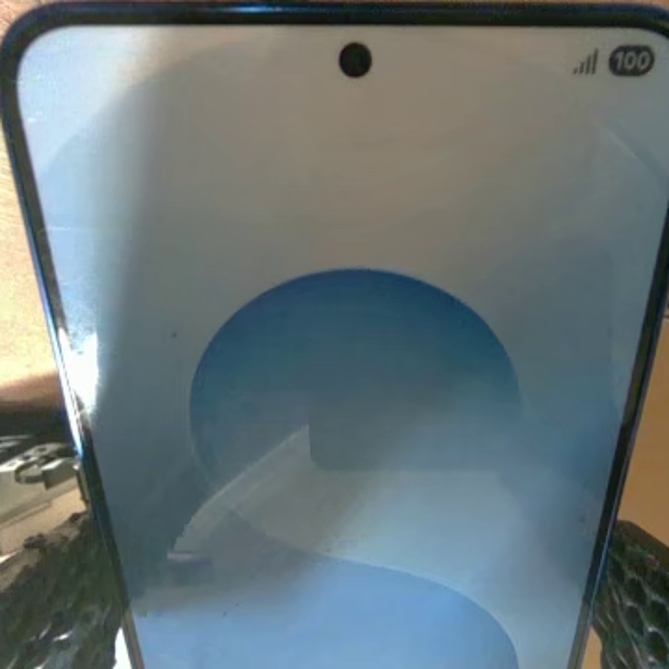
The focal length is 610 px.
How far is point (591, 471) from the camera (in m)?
0.083
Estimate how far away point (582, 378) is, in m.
0.077
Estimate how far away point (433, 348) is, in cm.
7.5
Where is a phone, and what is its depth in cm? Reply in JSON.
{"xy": [355, 192], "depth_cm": 6.7}
